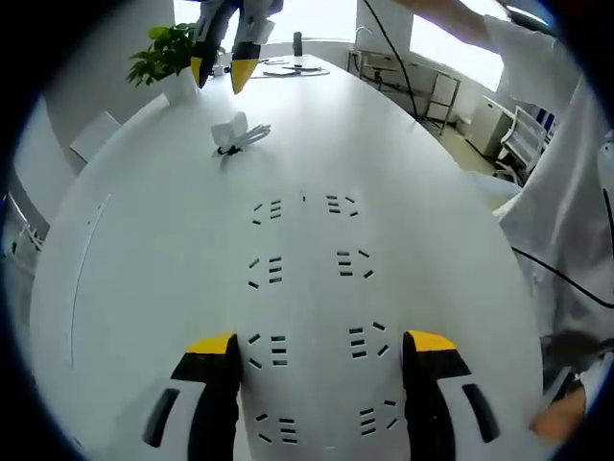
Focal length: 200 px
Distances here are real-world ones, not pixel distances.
(1) Let me check the distance from point (464, 306) to point (453, 109). No need to be exact. Use a full sentence.
Solution: distance from point (464, 306) to point (453, 109) is roughly 280 cm
(2) Tell me whether point (464, 306) is closer to the camera than point (311, 388).
Solution: No
(3) I need to know which is nearer the camera, point (298, 337) or point (453, 109). Use a full sentence.
Solution: The nearer to the camera, of point (298, 337) and point (453, 109), is point (298, 337).
(4) ok so point (326, 338) and point (319, 177), which one is further away from the camera in this shot
Use a full sentence.
Solution: Between point (319, 177) and point (326, 338), the one that lies farther from the camera is point (319, 177).
(5) How far back from the lens is point (347, 97)? No need to be exact. Use a full sentence.
Solution: Point (347, 97) appears at a camera distance of 36 cm.
